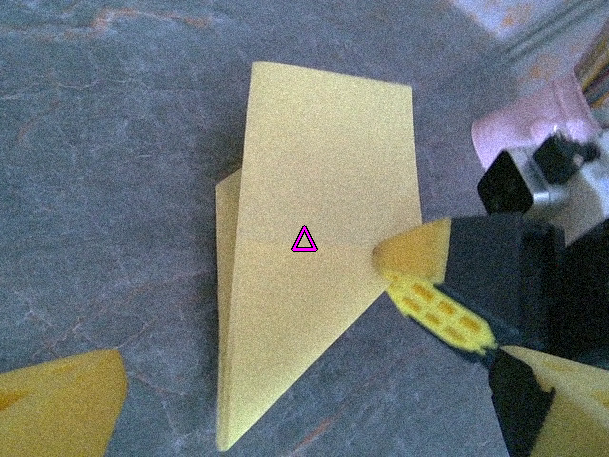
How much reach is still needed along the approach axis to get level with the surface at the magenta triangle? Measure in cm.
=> 9.2 centimetres
